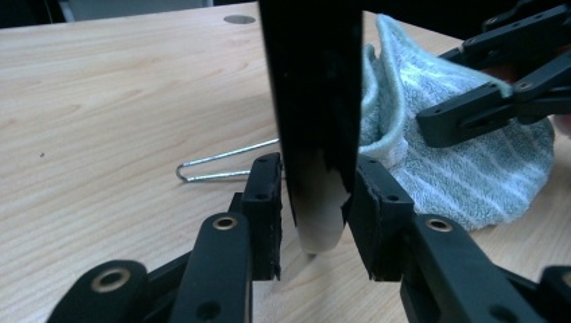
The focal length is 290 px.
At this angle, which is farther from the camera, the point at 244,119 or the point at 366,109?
the point at 244,119

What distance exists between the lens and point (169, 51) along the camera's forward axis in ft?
1.110

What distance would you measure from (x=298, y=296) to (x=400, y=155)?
0.091 meters

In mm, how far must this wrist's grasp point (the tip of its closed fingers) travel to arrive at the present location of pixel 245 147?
108

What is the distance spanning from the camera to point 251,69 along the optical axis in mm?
316

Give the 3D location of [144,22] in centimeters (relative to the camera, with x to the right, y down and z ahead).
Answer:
(-20.0, -19.9, 41.4)

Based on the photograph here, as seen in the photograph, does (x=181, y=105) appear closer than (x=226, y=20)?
Yes

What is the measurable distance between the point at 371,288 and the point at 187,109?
0.193 metres

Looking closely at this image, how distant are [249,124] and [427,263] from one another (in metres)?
0.190

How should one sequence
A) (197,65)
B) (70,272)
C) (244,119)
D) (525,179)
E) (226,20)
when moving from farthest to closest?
1. (226,20)
2. (197,65)
3. (244,119)
4. (525,179)
5. (70,272)

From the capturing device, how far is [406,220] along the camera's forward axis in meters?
0.073

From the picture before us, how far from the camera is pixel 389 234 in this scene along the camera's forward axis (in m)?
0.075

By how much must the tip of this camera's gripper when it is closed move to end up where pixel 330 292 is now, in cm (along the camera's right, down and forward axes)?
(1.0, 5.4, 2.1)

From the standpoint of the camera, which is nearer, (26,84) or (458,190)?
(458,190)

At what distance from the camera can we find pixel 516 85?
14.2 cm

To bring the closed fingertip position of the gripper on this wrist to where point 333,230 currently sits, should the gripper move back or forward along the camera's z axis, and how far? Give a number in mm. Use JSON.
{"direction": "back", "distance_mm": 33}

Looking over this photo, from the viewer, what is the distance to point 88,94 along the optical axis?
252 millimetres

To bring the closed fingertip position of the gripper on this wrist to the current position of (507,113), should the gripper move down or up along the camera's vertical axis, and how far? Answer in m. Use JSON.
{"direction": "up", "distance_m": 0.030}

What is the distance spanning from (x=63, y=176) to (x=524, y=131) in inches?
10.63

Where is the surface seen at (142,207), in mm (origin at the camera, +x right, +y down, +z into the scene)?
(-80, 26, 163)

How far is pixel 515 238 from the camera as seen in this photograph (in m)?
0.166

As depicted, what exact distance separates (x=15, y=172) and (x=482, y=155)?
276mm

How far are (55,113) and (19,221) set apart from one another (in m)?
0.110

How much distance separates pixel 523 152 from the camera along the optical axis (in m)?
0.164

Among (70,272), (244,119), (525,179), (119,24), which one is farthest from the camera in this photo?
(119,24)

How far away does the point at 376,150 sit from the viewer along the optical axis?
13.8cm

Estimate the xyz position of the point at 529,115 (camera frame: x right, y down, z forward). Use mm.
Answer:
(120, -23, 141)
